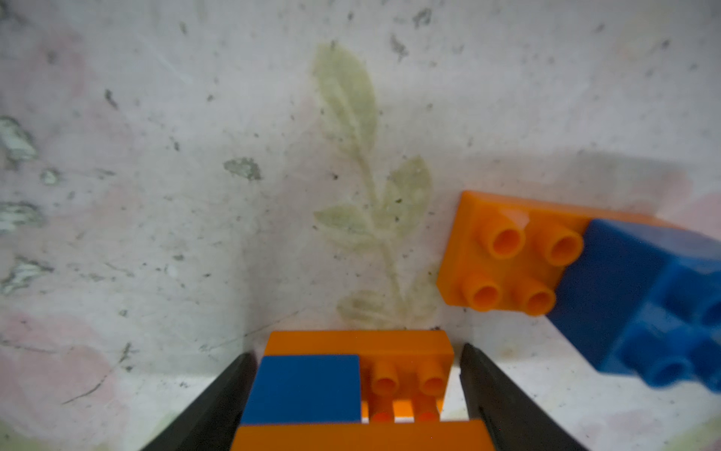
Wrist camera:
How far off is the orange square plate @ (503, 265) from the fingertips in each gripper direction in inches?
Move 1.6 inches right, 1.8 inches up and 0.2 inches back.
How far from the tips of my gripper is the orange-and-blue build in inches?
0.8 inches from the fingertips.
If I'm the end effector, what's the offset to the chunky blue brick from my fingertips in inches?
The chunky blue brick is 2.4 inches right, 1.9 inches up and 0.7 inches back.
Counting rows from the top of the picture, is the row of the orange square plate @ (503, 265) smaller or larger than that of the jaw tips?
The row number is smaller for the orange square plate @ (503, 265).
